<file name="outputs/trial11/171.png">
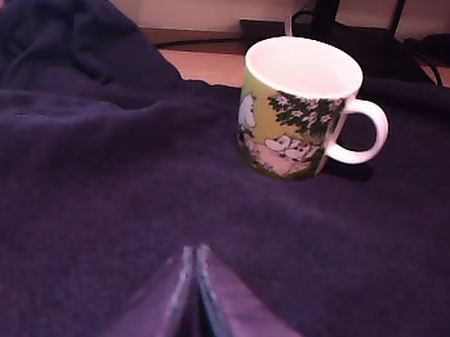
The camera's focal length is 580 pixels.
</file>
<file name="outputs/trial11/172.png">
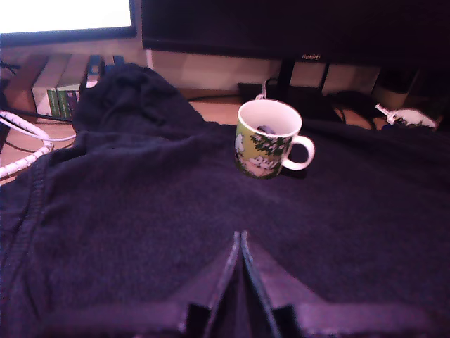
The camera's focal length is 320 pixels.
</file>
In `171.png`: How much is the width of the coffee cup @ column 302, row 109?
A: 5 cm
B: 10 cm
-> B: 10 cm
